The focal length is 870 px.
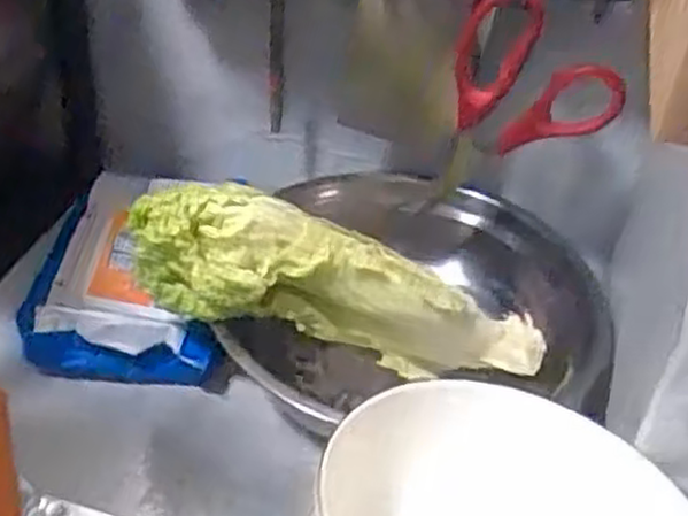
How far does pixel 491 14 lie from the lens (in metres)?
0.471

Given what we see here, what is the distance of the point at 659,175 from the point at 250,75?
27.2cm

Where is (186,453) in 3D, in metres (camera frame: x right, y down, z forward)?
(-0.086, 0.105, 0.480)

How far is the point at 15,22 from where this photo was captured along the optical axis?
0.603 m

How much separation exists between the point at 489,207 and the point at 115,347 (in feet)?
0.837

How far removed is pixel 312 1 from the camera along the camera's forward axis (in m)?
0.556

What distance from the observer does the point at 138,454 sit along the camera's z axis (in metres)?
0.477

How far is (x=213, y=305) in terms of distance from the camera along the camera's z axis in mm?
458

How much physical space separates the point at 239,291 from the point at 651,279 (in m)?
0.287

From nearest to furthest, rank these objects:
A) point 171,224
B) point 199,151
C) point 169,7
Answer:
1. point 171,224
2. point 169,7
3. point 199,151

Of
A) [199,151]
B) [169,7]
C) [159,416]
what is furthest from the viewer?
[199,151]

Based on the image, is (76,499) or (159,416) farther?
(159,416)

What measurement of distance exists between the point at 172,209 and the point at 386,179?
0.193 metres

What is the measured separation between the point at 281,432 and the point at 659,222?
0.276m

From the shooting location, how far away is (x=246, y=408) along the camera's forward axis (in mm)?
507

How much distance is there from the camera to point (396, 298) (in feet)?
1.585

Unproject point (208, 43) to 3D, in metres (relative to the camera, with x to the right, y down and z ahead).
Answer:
(-0.092, -0.146, 0.576)

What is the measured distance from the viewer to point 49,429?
483 millimetres

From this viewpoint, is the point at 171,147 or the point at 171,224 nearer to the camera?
the point at 171,224

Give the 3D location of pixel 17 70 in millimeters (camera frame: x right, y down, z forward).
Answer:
(-243, -139, 620)

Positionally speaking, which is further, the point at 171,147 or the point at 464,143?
the point at 171,147

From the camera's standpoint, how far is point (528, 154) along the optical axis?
0.599 meters

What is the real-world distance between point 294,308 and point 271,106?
0.538 ft
